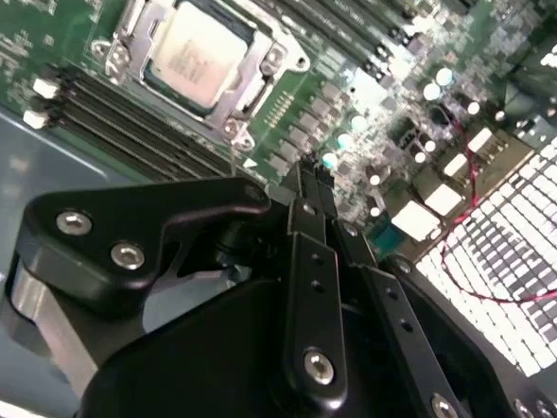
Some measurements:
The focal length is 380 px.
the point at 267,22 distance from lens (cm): 18.9
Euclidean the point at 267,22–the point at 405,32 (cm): 6.9
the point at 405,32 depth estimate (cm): 17.9
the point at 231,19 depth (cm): 18.7
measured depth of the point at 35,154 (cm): 21.0
